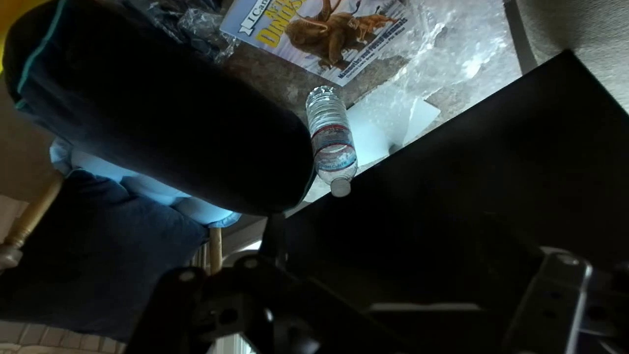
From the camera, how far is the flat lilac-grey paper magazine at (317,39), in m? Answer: Approximately 0.507 metres
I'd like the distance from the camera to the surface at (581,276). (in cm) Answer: Approximately 10.7 centimetres
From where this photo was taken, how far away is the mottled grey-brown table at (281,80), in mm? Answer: Approximately 574 millimetres
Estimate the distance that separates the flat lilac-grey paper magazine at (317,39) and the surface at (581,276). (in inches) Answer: Approximately 18.3 inches
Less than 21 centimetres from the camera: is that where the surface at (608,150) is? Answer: Nope
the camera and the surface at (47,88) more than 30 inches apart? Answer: Nope
